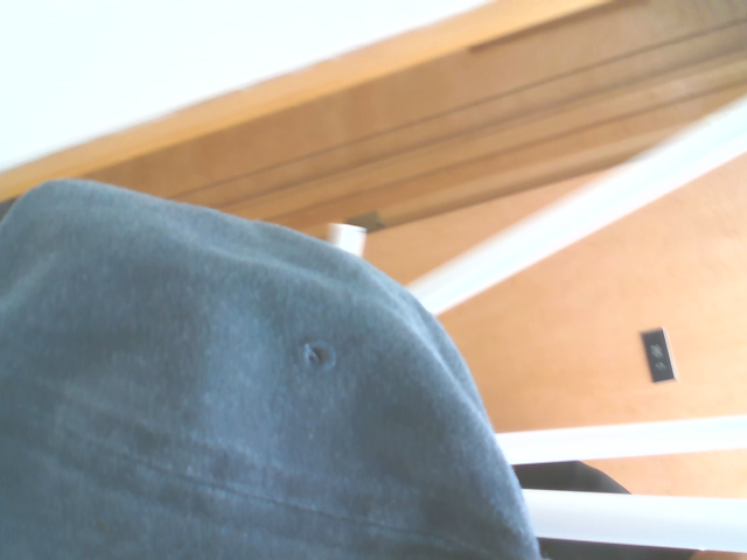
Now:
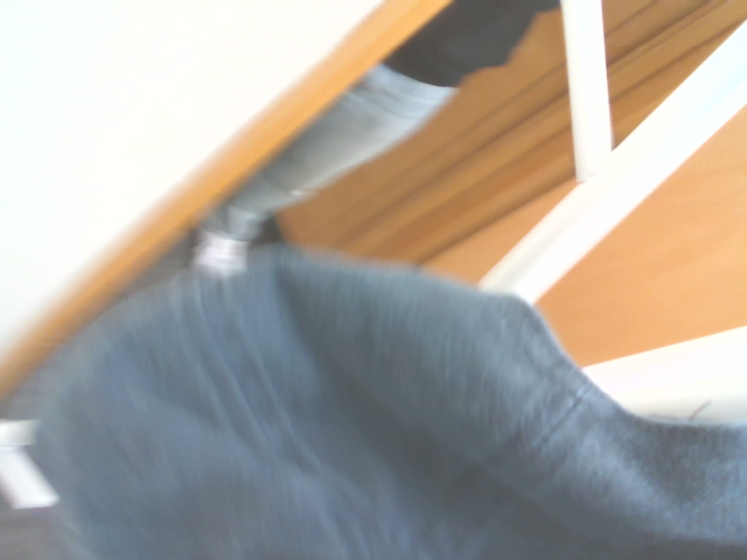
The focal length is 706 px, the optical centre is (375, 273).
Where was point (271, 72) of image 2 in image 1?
[83, 110]
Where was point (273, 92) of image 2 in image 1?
[80, 126]
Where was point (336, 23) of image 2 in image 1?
[157, 91]
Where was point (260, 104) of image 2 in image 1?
[64, 132]
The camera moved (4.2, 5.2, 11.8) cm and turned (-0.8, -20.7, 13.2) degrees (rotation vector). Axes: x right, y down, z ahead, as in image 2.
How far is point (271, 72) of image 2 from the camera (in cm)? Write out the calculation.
Match in image 1: (83, 110)
Lens distortion: small
Without the rotation = (83, 110) rotated by (0.8, 20.7, -13.2) degrees = (323, 151)
Parallax in y = 151 - 72 = 79 px
Pixels from centre = 151 - 273 = -122 px
Depth = (focal length × move down - pixels from centre × move ahead) / parallax = (706 × 5.2 - (-122) × 11.8) / 79 = (3671.2 - (-1439.6)) / 79 = 5110.8 / 79 = 64.7 cm
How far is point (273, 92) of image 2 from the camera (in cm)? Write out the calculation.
Match in image 1: (80, 126)
Lens distortion: small
Without the rotation = (80, 126) rotated by (0.8, 20.7, -13.2) degrees = (324, 166)
Parallax in y = 166 - 92 = 74 px
Pixels from centre = 166 - 273 = -107 px
Depth = (focal length × move down - pixels from centre × move ahead) / parallax = (706 × 5.2 - (-107) × 11.8) / 74 = (3671.2 - (-1262.6)) / 74 = 4933.8 / 74 = 66.7 cm
